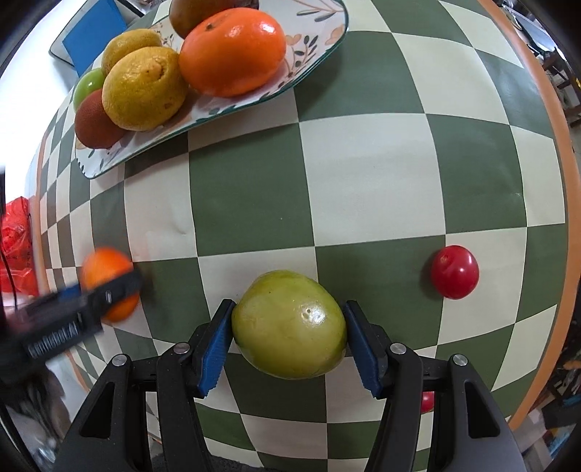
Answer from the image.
What is the depth value of the spot at (x=427, y=173)? Answer in mm.
Answer:
It's roughly 105 millimeters from the lens.
What is the distance between the camera and the red tomato at (x=454, y=272)? Answer in mm.
Answer:
90 millimeters, roughly.
What is the distance between the camera and the plate at (x=309, y=66)? Answer in mm.
Answer:
Depth: 84 millimeters.
Estimate depth: the spot at (x=209, y=220). Answer in mm.
Answer:
The depth is 138 millimeters.
What's the 3D distance the red tomato at (x=454, y=272) to the plate at (x=309, y=66)? Answer in mm.
Answer:
Around 126 millimeters, point to point.
If I'm looking through this camera, how far away is the spot at (x=238, y=266)? Answer in mm.
Answer:
The spot at (x=238, y=266) sits about 138 millimeters away.
What's the distance from my viewpoint to the spot at (x=209, y=308)? Answer in mm.
Answer:
Its depth is about 148 millimeters.
